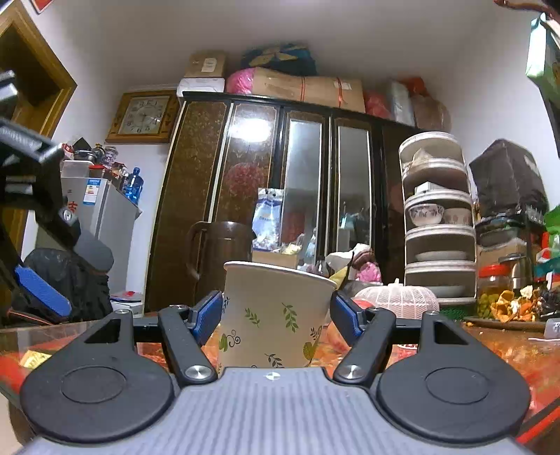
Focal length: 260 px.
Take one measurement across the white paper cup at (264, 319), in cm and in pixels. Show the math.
Actual size ≈ 4.8 cm
Endpoints: (221, 316), (322, 325)
Size in pixels = √((322 - 221)² + (325 - 316)²) = 101 px
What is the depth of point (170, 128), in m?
1.921
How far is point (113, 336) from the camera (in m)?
0.074
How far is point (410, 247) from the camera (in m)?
0.702
